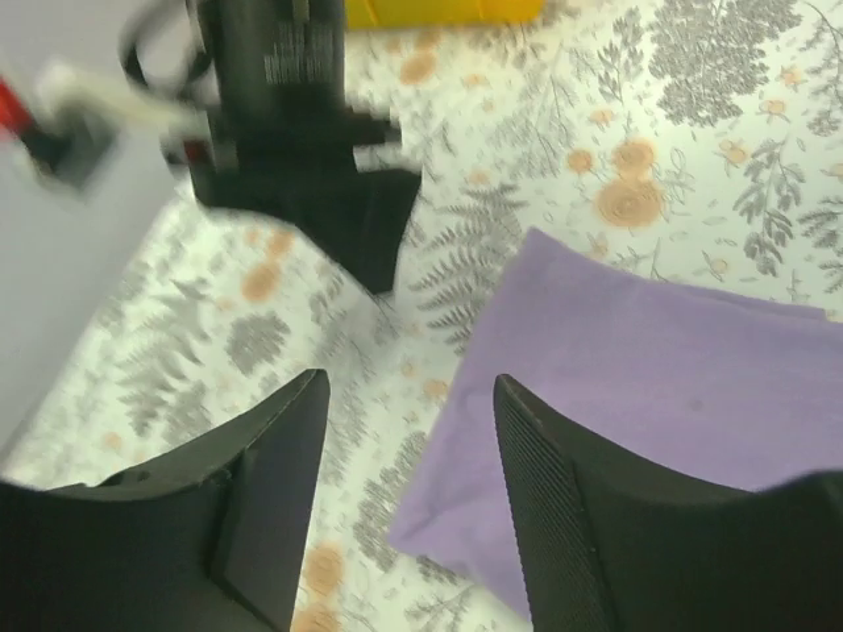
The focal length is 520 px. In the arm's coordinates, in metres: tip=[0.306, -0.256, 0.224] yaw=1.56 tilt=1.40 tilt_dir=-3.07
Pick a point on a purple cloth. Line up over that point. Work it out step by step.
Purple cloth: at (718, 385)
Where the gripper would land: (545, 498)
Error right in the image: about 0.108 m
Error up in the image: about 0.058 m
Image right, in the arm's axes = (cos(yaw), sin(yaw)) = (cos(1.56), sin(1.56)) = (0.011, 1.000)
Image up, in the arm's axes = (-sin(yaw), cos(yaw)) = (-1.000, 0.011)
Move = error right * image right + error up * image up = 0.108 * (0.011, 1.000) + 0.058 * (-1.000, 0.011) = (-0.057, 0.109) m
Goal = tip + move = (0.306, -0.256) + (-0.057, 0.109) = (0.249, -0.147) m
Length of the move = sqrt((-0.057)^2 + 0.109^2) = 0.123 m
Lined up to begin with (within 0.02 m)? 0.123 >= 0.02, so no
